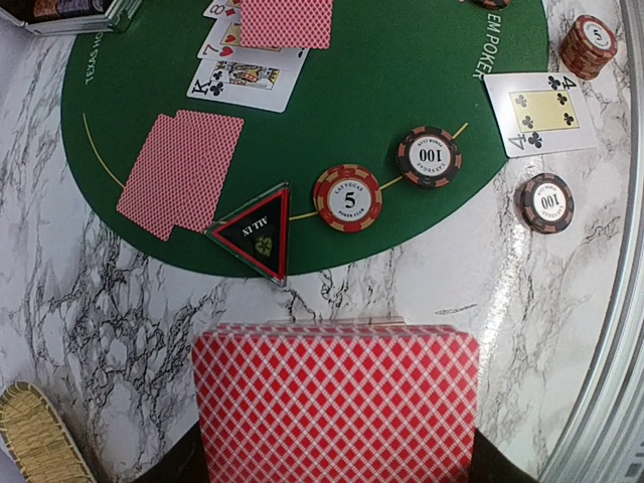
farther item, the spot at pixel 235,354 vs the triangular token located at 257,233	The triangular token located at 257,233.
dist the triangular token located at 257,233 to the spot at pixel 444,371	7.0 inches.
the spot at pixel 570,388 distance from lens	7.6 inches.
